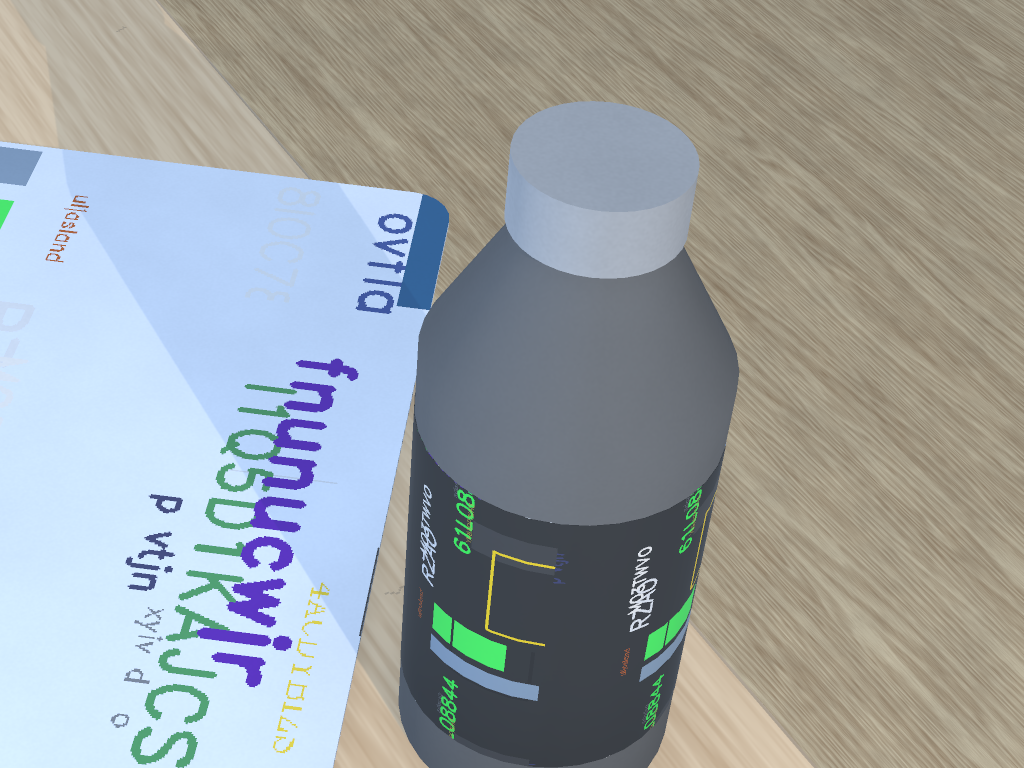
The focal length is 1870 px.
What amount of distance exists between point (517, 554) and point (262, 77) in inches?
74.09

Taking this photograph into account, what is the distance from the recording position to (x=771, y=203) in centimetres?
203.3

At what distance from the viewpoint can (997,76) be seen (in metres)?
2.261

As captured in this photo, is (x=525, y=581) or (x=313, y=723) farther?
(x=313, y=723)

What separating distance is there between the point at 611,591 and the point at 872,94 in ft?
6.449

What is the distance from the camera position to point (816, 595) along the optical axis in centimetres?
161.4

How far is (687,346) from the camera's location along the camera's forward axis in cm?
30.6

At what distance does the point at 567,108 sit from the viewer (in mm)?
305

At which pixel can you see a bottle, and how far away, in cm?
(565, 457), 30.3 cm

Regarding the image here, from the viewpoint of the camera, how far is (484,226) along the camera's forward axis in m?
1.965

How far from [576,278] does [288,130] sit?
1.808 m

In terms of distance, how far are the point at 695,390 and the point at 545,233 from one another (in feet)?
0.128

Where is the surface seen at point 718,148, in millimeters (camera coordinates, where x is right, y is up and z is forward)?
(232, 264, 2103)

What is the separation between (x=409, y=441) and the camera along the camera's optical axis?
0.442 m

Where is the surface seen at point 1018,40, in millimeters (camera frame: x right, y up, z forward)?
(629, 427, 2327)

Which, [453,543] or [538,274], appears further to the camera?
[453,543]

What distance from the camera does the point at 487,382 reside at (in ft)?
1.001
